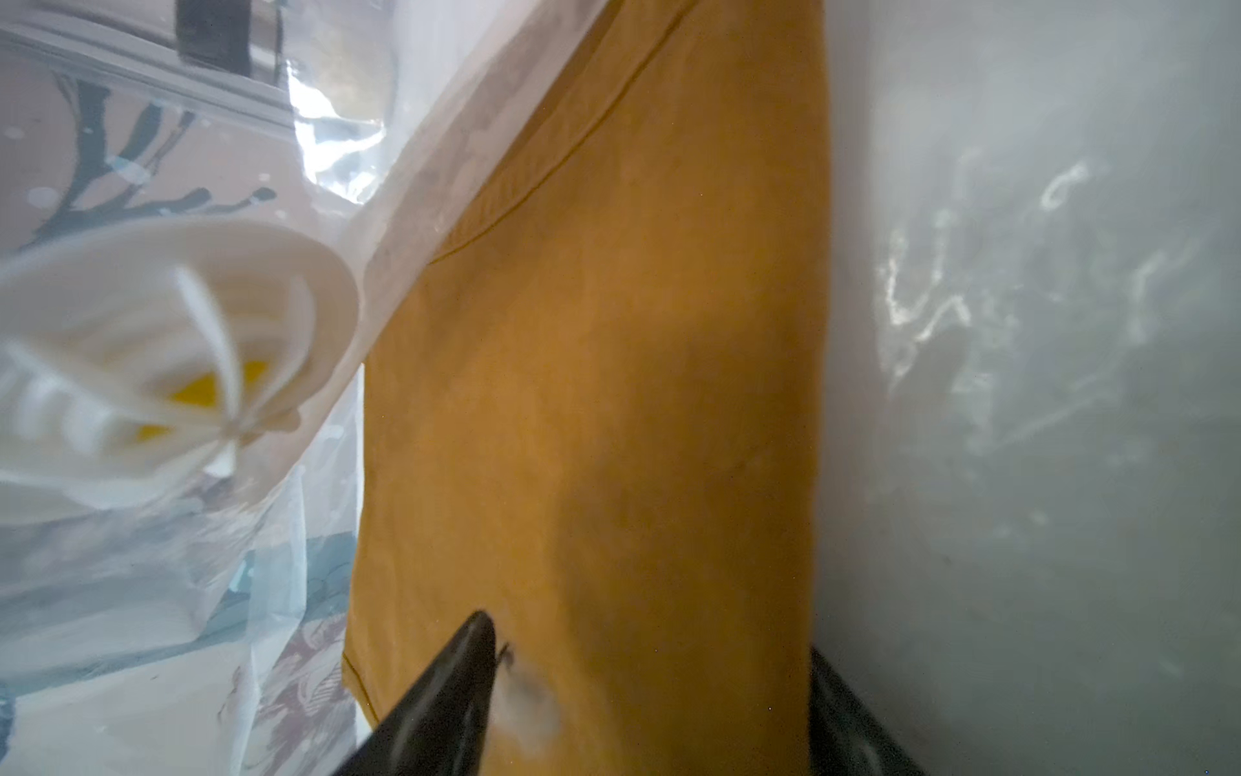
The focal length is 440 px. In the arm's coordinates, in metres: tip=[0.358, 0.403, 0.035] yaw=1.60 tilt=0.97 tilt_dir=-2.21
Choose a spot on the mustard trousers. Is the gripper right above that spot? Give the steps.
Mustard trousers: at (604, 402)
Going straight down, the gripper lands at: (705, 598)
Error right in the image ≈ -0.012 m
Error up in the image ≈ 0.047 m
Image right, in the arm's axes = (cos(yaw), sin(yaw)) = (cos(1.60), sin(1.60)) = (-0.029, 1.000)
Image up, in the arm's axes = (-sin(yaw), cos(yaw)) = (-1.000, -0.029)
Move = error right × image right + error up × image up = -0.012 × (-0.029, 1.000) + 0.047 × (-1.000, -0.029) = (-0.047, -0.013) m
New position = tip + move = (0.358, 0.403) + (-0.047, -0.013) = (0.311, 0.390) m
Distance to move = √((-0.047)² + (-0.013)²) = 0.049 m
Lined up (within 0.02 m)? 0.049 ≥ 0.02, so no
